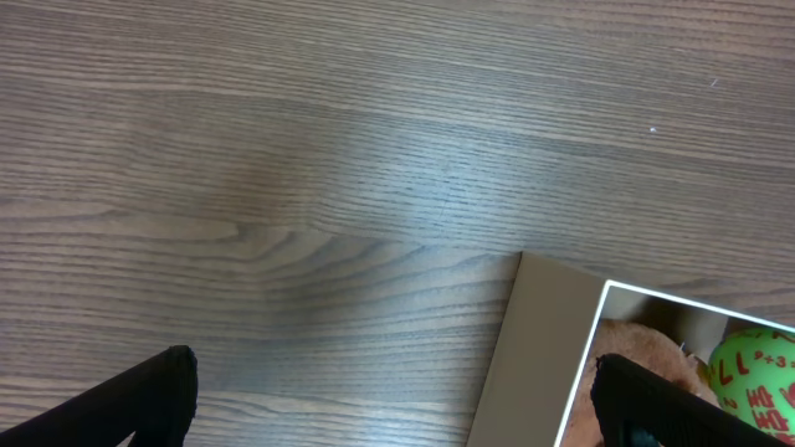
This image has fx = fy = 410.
the green numbered ball seen at column 752, row 361 L/R: right
fingertips to the green numbered ball seen at column 752, row 361 along approach axis (inches): 3.8
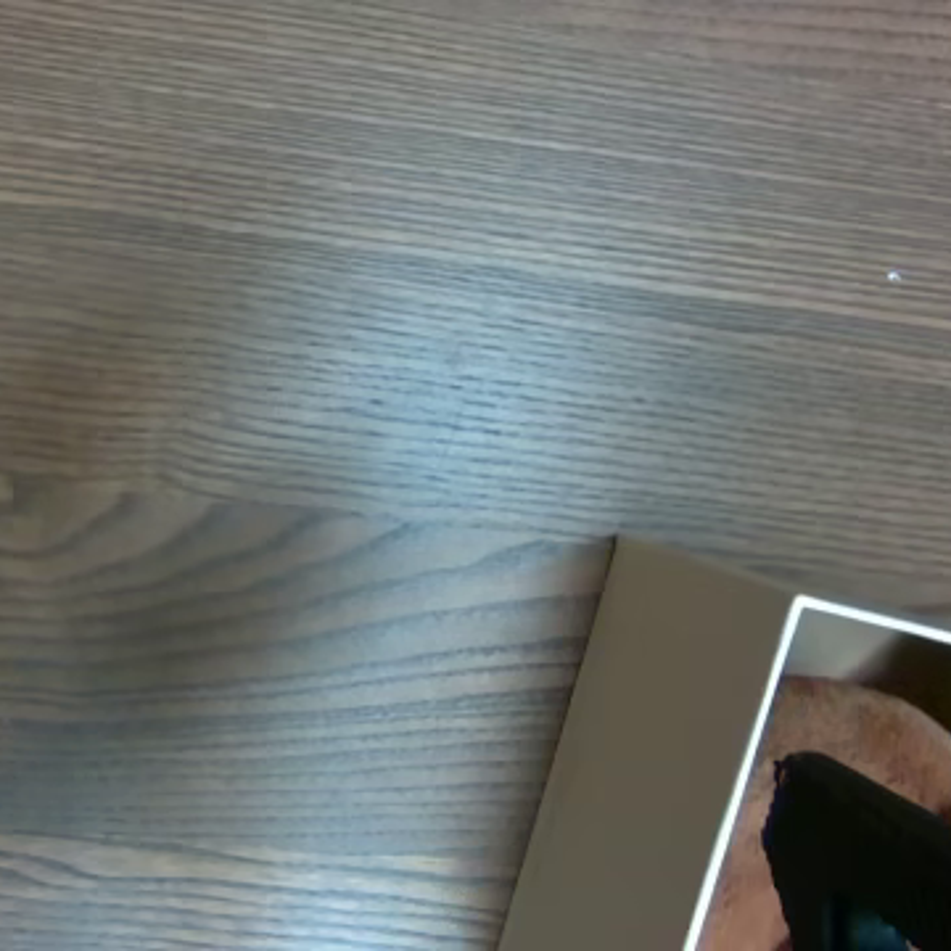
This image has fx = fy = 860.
the brown plush toy seen at column 836, row 717 L/R: right
fingertips to the brown plush toy seen at column 836, row 717 along approach axis (inches): 4.6
